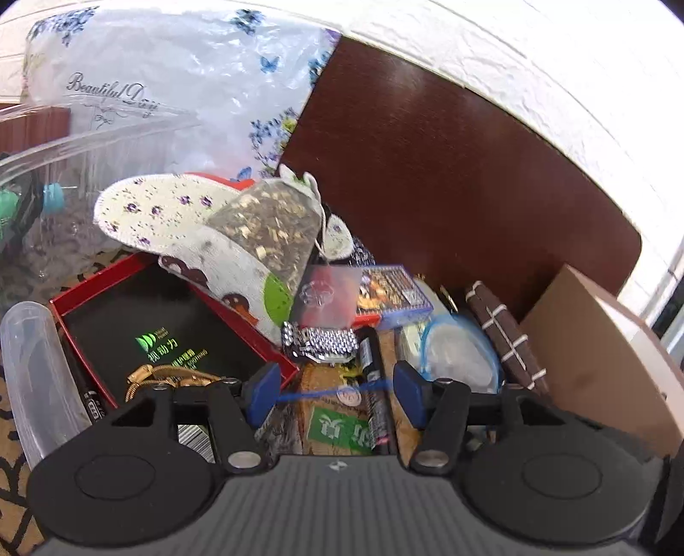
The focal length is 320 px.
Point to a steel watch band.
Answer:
(321, 343)

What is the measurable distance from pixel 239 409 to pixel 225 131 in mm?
281

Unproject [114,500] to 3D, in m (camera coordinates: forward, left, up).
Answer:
(0.039, 0.042, -0.040)

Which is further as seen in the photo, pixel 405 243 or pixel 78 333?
pixel 405 243

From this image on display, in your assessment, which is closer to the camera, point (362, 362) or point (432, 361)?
point (362, 362)

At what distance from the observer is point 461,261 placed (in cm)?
32.9

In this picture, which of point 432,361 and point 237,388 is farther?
point 432,361

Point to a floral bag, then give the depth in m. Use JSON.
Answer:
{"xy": [179, 86], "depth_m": 0.244}

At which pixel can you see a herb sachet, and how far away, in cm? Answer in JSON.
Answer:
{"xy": [272, 226], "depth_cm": 18.8}

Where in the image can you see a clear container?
[65, 179]

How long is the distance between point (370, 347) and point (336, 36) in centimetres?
27.3

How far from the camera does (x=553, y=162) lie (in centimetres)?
26.4

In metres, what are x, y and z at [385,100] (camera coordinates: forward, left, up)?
(0.255, -0.046, 0.175)

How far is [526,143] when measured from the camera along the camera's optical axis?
0.259 metres

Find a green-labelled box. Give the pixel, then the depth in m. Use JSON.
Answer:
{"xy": [340, 430], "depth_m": 0.157}

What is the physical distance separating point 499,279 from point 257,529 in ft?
1.194

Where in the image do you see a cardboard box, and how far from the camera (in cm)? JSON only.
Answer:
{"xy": [599, 350], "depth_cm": 22.0}

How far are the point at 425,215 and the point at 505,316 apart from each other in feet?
0.429

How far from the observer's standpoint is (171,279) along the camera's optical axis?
210mm

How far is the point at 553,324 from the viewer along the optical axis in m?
0.293

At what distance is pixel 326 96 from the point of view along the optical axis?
0.841ft

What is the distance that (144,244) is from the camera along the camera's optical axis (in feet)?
0.582

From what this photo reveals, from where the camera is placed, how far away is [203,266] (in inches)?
6.28
